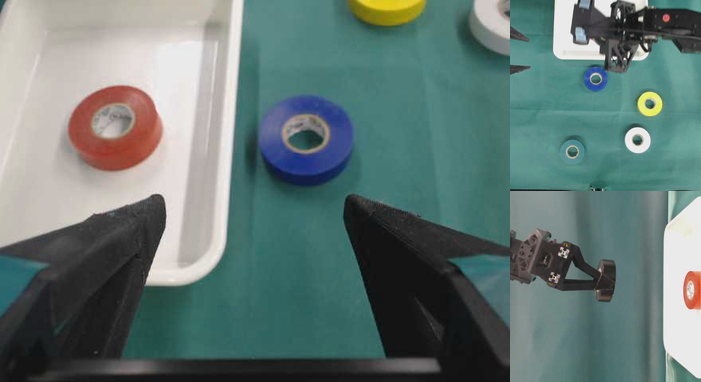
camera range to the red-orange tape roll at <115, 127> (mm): 435
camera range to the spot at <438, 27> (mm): 463
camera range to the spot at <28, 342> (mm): 89
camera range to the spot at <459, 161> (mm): 396
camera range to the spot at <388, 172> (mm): 398
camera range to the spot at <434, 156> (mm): 400
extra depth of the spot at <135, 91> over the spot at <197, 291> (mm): 61
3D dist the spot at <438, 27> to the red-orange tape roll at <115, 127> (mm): 305
